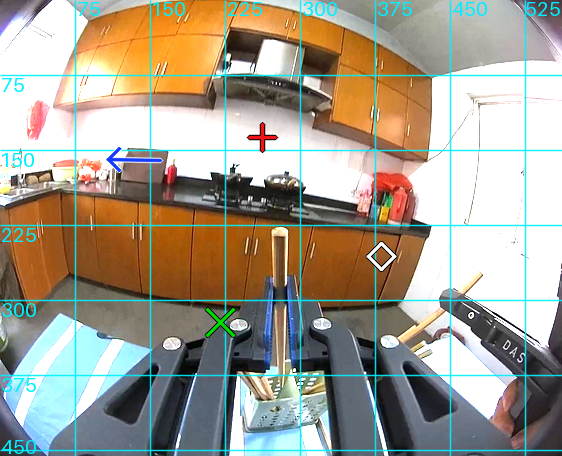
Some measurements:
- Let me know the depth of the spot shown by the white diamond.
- Roughly 5.3 feet.
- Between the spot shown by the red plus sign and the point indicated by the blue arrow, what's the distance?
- roughly 4.6 feet
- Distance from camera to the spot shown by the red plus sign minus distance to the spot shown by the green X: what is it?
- Depth difference is 1.3 feet.
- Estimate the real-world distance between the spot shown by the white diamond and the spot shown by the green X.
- That's roughly 4.3 feet.
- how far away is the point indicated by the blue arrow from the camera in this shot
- Close to 4.5 feet.
